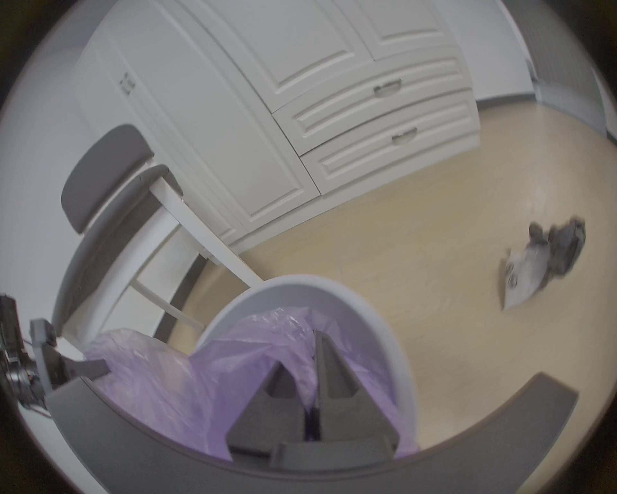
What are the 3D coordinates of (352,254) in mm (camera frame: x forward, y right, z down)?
(480, 128, 21)

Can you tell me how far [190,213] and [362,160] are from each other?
0.594m

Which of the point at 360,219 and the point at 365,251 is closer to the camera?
the point at 365,251

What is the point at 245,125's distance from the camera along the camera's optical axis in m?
0.491

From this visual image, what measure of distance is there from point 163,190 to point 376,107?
2.083 feet

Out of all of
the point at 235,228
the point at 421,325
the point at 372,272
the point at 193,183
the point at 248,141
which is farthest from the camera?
the point at 235,228

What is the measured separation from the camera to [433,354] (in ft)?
0.696

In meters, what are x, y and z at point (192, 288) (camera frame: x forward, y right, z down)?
(0.968, -0.779, 0.277)

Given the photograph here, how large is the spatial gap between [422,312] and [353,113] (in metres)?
0.606

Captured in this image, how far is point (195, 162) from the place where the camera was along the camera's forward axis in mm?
565

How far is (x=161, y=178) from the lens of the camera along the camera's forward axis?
0.177 m

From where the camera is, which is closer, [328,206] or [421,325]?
[421,325]

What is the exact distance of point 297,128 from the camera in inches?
19.73

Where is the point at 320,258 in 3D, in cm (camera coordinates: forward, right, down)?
(54.2, 4.1, 3.5)

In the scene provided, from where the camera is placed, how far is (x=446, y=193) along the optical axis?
42.6 centimetres

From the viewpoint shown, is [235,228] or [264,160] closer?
[264,160]

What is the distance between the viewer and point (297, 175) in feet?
2.040

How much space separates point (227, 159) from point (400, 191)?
0.674m

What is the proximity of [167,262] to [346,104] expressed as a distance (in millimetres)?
1255

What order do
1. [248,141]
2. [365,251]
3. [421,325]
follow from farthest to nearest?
[248,141]
[365,251]
[421,325]

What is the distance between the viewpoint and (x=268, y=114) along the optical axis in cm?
46.9

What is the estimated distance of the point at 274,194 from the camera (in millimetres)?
675

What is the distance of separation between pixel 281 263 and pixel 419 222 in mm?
491
